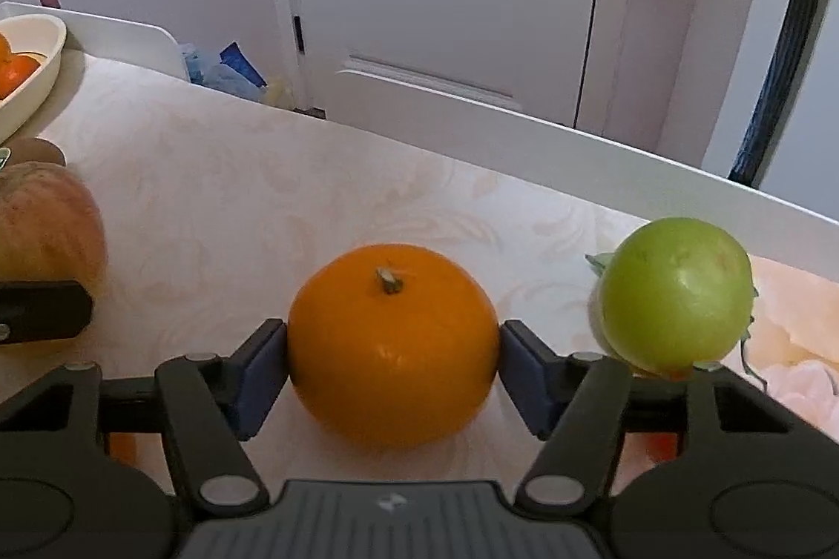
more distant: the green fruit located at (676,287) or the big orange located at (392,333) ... the green fruit
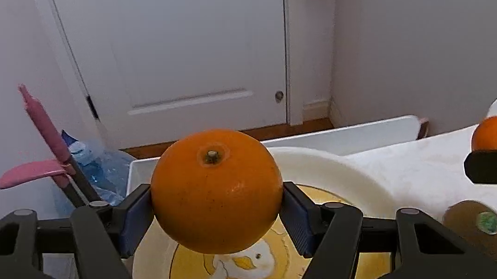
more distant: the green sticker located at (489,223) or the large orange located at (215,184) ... the green sticker
